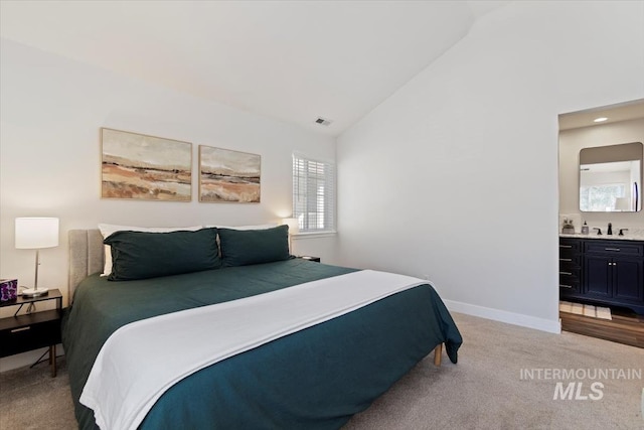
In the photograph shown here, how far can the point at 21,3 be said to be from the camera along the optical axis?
202 cm

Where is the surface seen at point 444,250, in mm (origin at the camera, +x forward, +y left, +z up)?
(3637, -1534, -442)

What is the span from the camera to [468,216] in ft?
11.3

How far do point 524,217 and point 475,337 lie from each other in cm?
137

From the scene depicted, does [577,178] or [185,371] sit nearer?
[185,371]

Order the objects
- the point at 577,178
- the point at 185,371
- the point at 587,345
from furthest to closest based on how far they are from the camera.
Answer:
1. the point at 577,178
2. the point at 587,345
3. the point at 185,371

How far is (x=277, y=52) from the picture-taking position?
290cm

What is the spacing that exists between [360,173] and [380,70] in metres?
1.47

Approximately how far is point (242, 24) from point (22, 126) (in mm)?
1909

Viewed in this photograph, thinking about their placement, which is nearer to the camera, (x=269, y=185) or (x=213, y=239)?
(x=213, y=239)

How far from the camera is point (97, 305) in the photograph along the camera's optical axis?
1.65 metres

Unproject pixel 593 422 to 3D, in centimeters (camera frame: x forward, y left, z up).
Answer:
(165, -154, -118)

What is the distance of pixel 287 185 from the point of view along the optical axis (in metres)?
4.14

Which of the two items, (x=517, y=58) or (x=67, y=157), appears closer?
(x=67, y=157)

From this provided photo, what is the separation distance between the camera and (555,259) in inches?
113

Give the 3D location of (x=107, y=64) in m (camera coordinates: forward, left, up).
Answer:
(2.59, 1.92, 1.34)

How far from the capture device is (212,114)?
3.35 meters

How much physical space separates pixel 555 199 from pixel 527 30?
5.83 ft

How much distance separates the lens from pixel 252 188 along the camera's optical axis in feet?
12.2

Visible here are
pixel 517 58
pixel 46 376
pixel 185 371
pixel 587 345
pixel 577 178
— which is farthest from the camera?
pixel 577 178

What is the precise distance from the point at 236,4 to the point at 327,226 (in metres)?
3.19

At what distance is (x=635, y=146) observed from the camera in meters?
3.65

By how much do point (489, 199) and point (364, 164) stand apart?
1.80m
